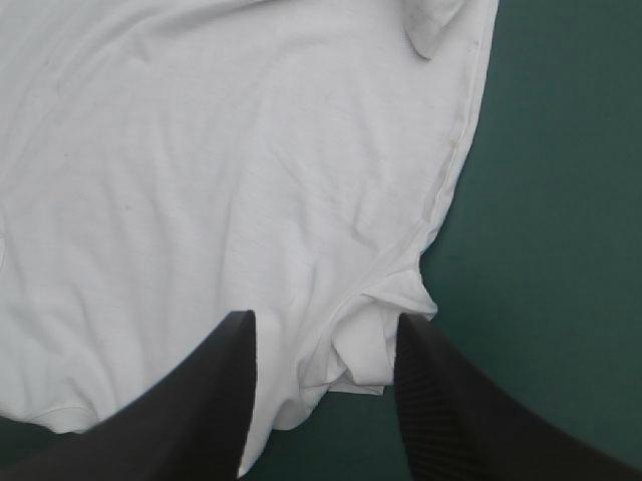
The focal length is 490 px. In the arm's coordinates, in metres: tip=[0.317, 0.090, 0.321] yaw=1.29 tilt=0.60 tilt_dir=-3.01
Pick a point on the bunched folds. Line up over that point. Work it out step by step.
Bunched folds: pixel (376, 346)
Going straight down, the gripper lands at: (409, 325)
Gap right in the image: about -0.022 m
Gap up in the image: about -0.015 m
Image right, in the arm's axes = (cos(yaw), sin(yaw)) = (cos(1.29), sin(1.29)) = (0.277, 0.961)
Image up, in the arm's axes = (-sin(yaw), cos(yaw)) = (-0.961, 0.277)
Move = gap right * image right + gap up * image up = -0.022 * (0.277, 0.961) + (-0.015) * (-0.961, 0.277) = (0.008, -0.025) m
Goal = tip + move = (0.317, 0.090) + (0.008, -0.025) = (0.325, 0.065) m
Distance to move = sqrt(0.008^2 + (-0.025)^2) = 0.026 m
Already lined up (within 0.02 m)? 0.026 >= 0.02, so no
